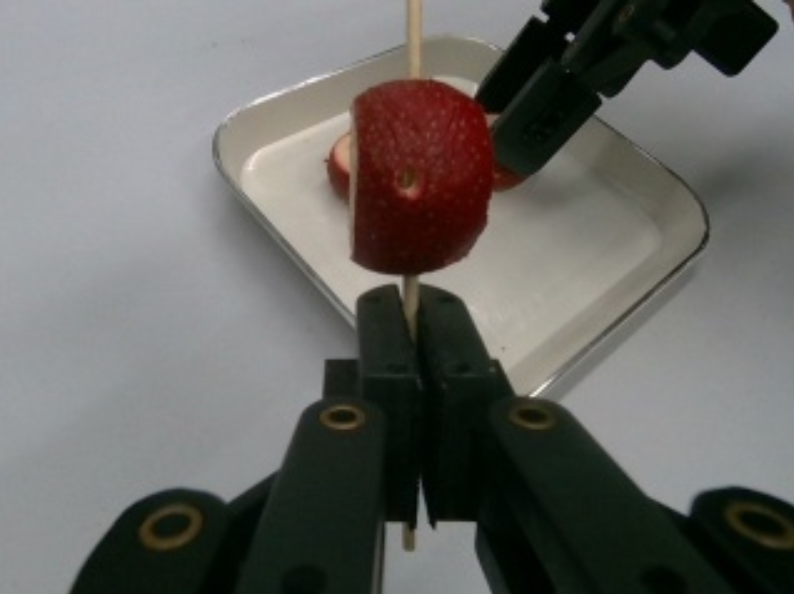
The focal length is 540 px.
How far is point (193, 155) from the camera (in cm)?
21.8
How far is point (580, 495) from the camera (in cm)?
5.6
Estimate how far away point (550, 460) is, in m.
0.06
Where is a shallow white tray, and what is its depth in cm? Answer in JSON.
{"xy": [593, 235], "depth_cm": 21.5}
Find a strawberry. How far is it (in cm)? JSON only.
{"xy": [420, 185], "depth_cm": 8.1}
